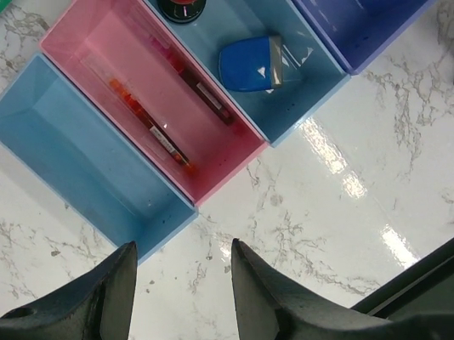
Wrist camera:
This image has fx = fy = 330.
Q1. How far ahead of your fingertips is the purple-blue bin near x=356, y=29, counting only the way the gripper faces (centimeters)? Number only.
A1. 22.6

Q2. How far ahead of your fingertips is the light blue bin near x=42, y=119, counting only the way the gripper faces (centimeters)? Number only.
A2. 18.3

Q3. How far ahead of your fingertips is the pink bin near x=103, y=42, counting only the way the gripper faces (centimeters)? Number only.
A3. 21.8

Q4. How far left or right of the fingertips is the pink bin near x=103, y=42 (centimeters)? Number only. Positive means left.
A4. +7.2

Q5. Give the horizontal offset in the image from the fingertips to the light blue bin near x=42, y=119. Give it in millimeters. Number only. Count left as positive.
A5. +135

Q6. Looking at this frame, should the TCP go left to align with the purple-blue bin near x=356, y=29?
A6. no

